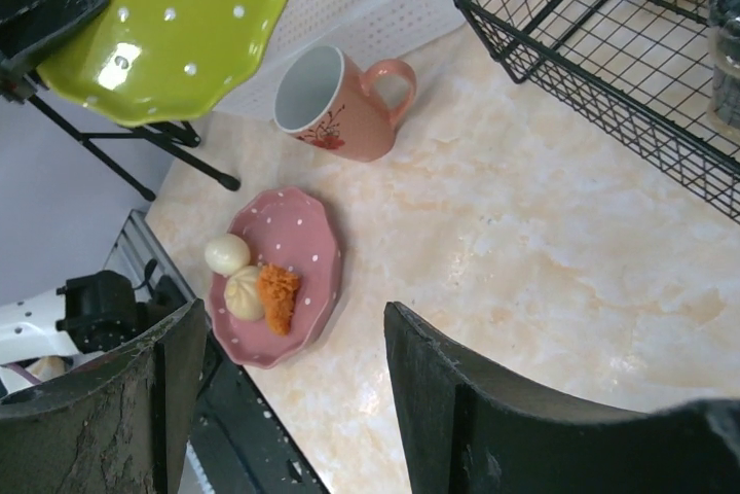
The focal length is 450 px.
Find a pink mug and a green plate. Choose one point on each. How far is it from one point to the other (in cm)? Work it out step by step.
Pink mug: at (332, 112), depth ≈ 35.2 cm
Green plate: at (162, 56), depth ≈ 30.4 cm
Difference across the image ≈ 12.2 cm
Depth difference = 35.2 - 30.4 = 4.8 cm
Distance = √(difference across the image² + depth difference²) = √(12.2² + 4.8²) = 13.1 cm
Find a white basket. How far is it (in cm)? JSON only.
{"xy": [377, 30], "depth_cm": 37.8}
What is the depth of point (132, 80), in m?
0.305
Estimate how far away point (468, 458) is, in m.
0.076
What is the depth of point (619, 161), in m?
0.293
